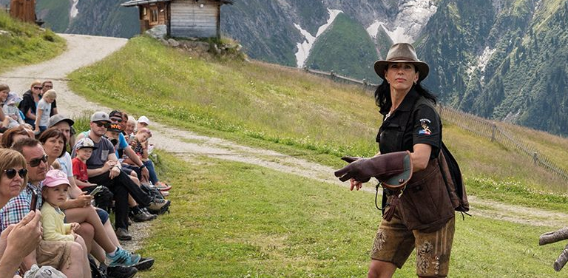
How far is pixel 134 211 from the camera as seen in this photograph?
12.5 meters

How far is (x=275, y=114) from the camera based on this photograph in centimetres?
3112

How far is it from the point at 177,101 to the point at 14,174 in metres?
23.8

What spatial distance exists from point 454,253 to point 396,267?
501cm

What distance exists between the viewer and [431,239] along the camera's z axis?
17.6 feet

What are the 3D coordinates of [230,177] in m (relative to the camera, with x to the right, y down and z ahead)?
(-1.05, 0.76, 16.43)

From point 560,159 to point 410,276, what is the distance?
40222 mm

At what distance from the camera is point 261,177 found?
652 inches

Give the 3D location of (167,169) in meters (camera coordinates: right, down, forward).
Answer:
(-2.35, 0.62, 16.79)

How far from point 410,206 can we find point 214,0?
146 ft

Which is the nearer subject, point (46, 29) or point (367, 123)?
point (367, 123)

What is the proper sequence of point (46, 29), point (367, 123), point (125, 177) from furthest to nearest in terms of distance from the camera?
1. point (46, 29)
2. point (367, 123)
3. point (125, 177)

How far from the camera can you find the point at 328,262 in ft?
31.0

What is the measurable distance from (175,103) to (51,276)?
23186 millimetres

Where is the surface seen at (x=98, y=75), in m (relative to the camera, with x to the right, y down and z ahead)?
(-6.84, -2.44, 30.67)

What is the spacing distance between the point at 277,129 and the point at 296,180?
1088cm

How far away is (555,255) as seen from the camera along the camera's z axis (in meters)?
12.3

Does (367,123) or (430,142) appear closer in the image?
(430,142)

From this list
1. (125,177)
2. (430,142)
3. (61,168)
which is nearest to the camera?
(430,142)

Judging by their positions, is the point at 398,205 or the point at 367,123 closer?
the point at 398,205

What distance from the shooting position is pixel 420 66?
5490 mm

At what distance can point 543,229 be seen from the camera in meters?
15.4

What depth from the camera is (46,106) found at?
16.1 metres
